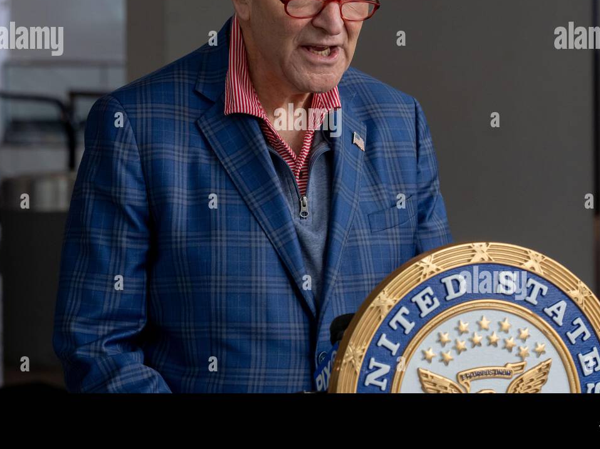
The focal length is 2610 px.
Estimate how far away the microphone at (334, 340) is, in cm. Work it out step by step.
Edge pixels: (344, 313), (315, 392)
Physical span across the view ≈ 8.7 cm
Apparent span = sqrt((344 - 315)^2 + (392 - 313)^2) = 84 px
Depth = focal length * physical span / apparent span = 2610 * 8.7 / 84 = 270.3 cm
